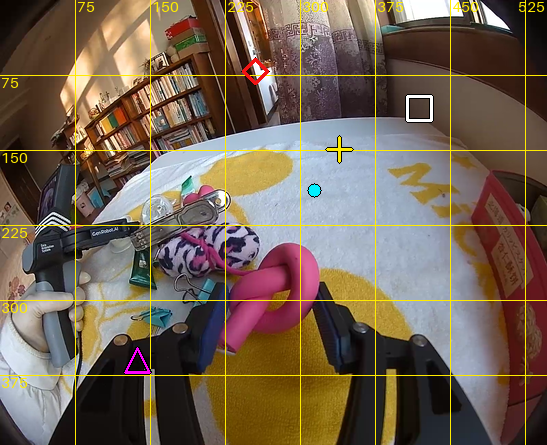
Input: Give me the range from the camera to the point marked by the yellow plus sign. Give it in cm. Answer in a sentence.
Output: From where the picture was taken, the point marked by the yellow plus sign is about 29.9 centimeters away.
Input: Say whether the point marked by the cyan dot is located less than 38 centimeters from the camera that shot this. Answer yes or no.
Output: yes
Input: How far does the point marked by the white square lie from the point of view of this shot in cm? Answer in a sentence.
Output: By my estimate, the point marked by the white square is 43.1 centimeters from the camera.
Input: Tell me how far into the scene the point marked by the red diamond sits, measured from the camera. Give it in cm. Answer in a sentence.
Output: The point marked by the red diamond has a depth from the camera of 222.9 centimeters.
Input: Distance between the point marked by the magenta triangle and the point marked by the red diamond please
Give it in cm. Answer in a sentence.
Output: The Euclidean distance from the point marked by the magenta triangle to the point marked by the red diamond measures 312.3 centimeters.
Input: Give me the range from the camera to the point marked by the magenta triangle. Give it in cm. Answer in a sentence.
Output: The estimated depth of the point marked by the magenta triangle from the camera is 6.0 centimeters.
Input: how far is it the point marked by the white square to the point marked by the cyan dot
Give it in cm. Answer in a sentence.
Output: The Euclidean distance from the point marked by the white square to the point marked by the cyan dot measures 56.5 centimeters.
